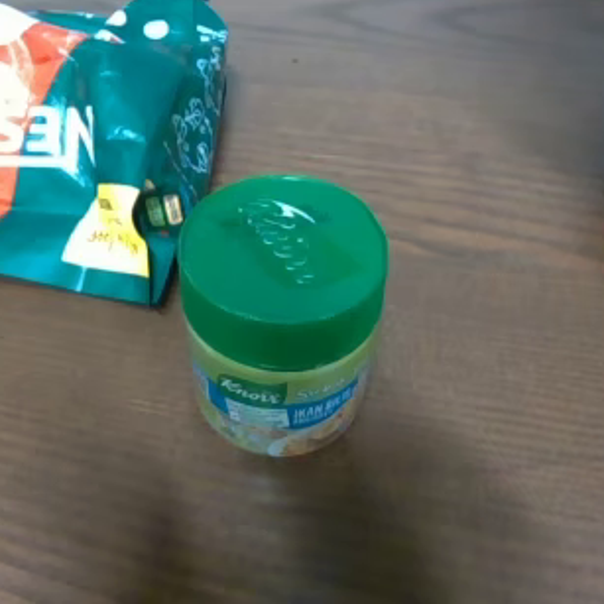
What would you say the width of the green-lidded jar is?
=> 60 millimeters
